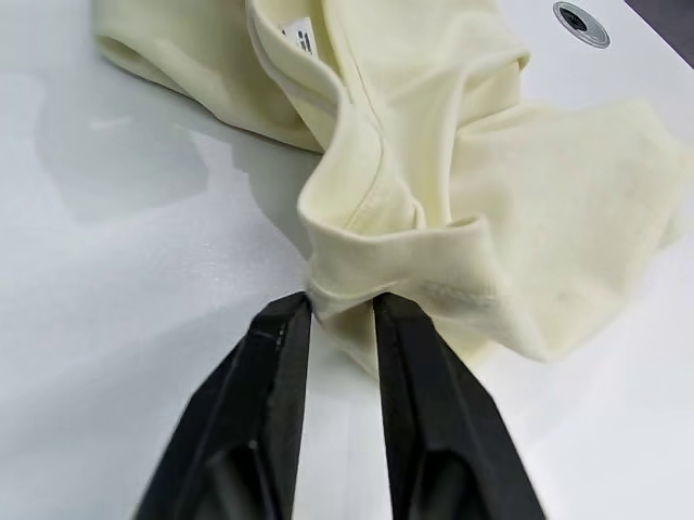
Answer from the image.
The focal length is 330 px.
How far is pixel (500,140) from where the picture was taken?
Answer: about 16 cm
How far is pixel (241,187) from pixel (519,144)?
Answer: about 13 cm
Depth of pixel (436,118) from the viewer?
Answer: about 15 cm
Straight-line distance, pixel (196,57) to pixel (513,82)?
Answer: about 16 cm
